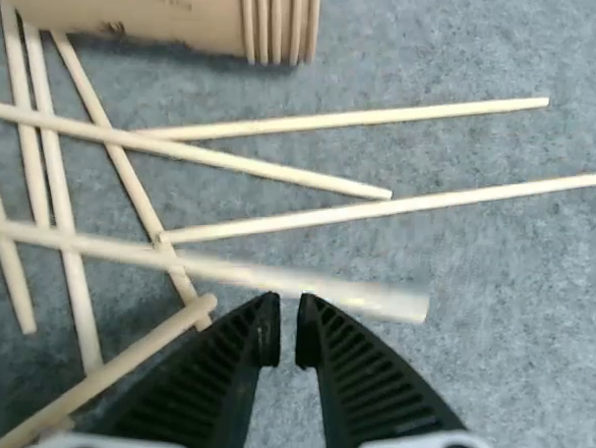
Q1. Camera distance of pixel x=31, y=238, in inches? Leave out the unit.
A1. 6.4

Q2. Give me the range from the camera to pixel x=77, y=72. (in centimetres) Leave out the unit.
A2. 19.0

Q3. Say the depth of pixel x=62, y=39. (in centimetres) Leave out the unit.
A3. 19.7

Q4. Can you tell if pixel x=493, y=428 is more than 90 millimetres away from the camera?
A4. Yes

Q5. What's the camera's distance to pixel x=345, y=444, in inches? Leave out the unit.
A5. 3.1

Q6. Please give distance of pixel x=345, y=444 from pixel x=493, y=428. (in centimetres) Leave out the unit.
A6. 10.1

